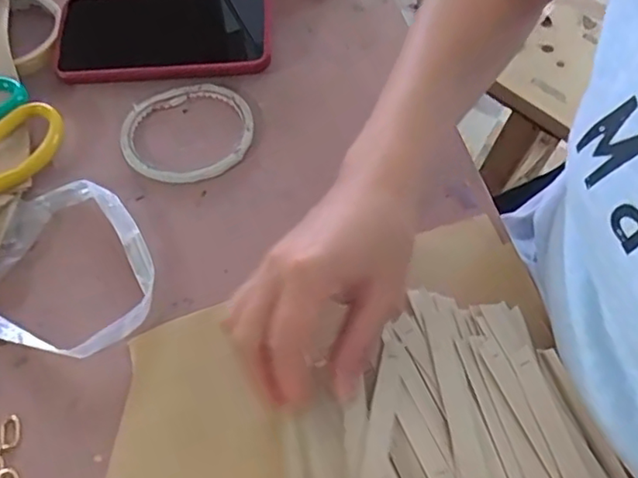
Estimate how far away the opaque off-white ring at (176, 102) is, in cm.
44.4
